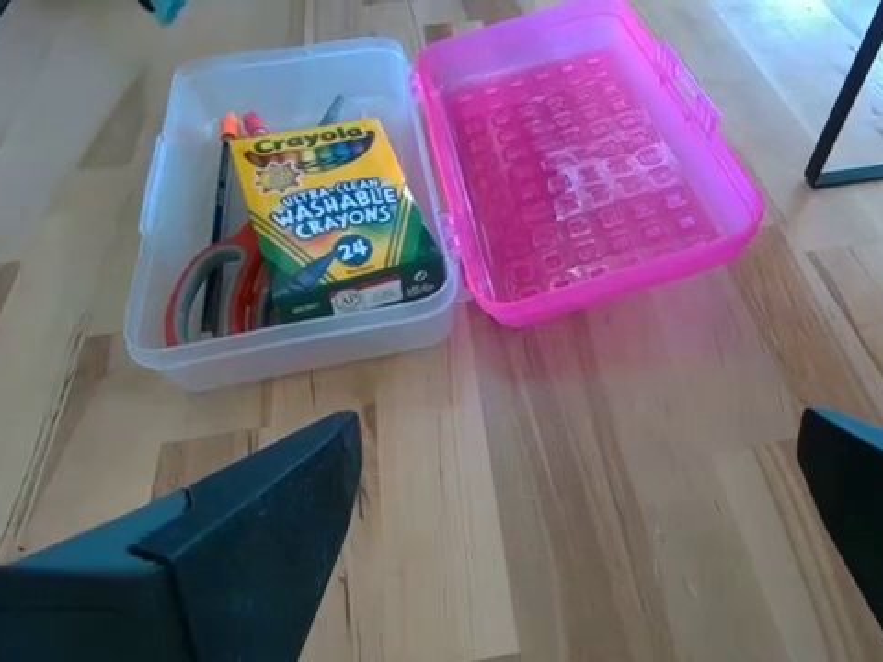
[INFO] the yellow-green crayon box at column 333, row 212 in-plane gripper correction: 3.8 inches to the left; 0.5 inches up.
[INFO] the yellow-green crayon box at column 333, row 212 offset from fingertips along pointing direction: 6.5 inches.
